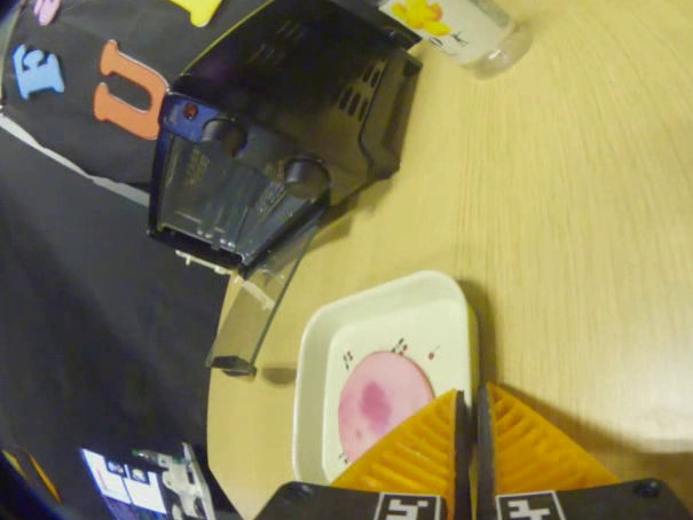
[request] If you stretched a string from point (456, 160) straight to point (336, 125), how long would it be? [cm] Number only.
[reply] 11.0
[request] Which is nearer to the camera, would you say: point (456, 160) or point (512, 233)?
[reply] point (512, 233)
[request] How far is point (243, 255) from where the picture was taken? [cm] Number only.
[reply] 54.0
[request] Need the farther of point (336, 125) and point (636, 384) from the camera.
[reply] point (336, 125)
